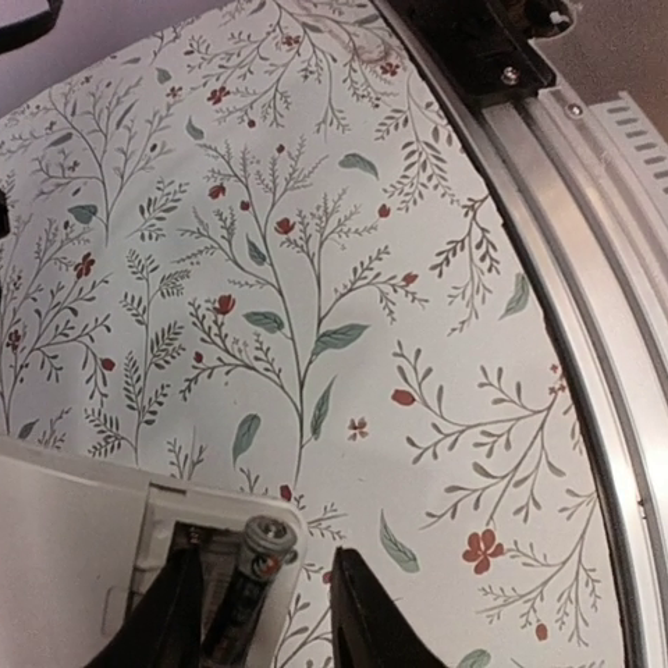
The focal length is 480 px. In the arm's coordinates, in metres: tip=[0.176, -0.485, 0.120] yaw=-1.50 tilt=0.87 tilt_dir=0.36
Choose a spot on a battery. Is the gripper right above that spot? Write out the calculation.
Battery: at (270, 539)
Where the gripper would land: (266, 573)
Gap right in the picture ≈ 0.006 m
Gap up in the picture ≈ 0.008 m
Picture right, in the arm's axes = (cos(yaw), sin(yaw)) = (cos(-1.50), sin(-1.50)) = (0.071, -0.997)
Picture up, in the arm's axes = (-sin(yaw), cos(yaw)) = (0.997, 0.071)
Move = gap right × picture right + gap up × picture up = 0.006 × (0.071, -0.997) + 0.008 × (0.997, 0.071) = (0.008, -0.005) m
Target = tip + move = (0.176, -0.485) + (0.008, -0.005) = (0.184, -0.490) m
Length of the move = √(0.008² + (-0.005)²) = 0.009 m
Lined up (within 0.02 m)? 0.009 < 0.02, so yes
